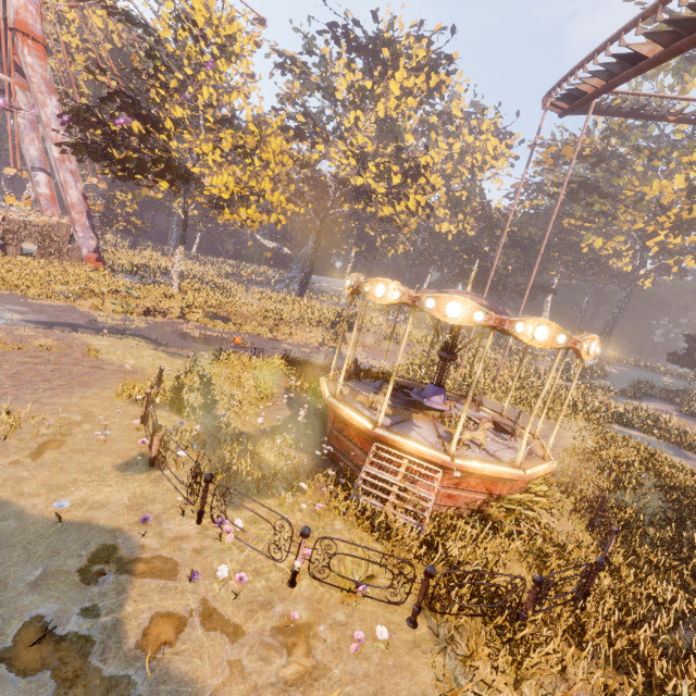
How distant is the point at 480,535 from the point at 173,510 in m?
6.91

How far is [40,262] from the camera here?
87.0 feet

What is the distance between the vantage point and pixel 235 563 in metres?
5.61

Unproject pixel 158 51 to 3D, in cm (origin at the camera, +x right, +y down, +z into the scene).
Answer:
(-1161, -1814, 2130)

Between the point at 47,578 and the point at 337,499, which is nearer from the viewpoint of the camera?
the point at 47,578

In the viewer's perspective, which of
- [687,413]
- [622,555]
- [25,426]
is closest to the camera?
[25,426]

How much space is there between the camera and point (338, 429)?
34.8ft

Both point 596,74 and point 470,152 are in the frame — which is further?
point 470,152

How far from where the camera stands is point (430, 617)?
5668 mm

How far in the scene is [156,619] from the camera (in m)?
4.55

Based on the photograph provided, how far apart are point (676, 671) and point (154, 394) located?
12518mm

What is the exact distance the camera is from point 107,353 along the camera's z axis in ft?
42.3

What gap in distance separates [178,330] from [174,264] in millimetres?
7677

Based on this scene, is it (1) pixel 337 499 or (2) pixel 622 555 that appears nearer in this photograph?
(1) pixel 337 499

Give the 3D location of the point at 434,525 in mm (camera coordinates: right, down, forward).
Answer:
(2055, 4227, 8273)

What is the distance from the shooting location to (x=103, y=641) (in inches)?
164

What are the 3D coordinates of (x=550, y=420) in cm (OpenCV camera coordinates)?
(969, 345, 1662)

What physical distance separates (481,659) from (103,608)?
17.5 feet

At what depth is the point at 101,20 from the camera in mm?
50656

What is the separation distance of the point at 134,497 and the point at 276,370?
8.52 m

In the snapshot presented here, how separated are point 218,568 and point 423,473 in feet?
18.0

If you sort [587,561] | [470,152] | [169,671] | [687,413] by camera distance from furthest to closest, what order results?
[470,152] → [687,413] → [587,561] → [169,671]

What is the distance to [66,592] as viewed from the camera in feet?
15.0
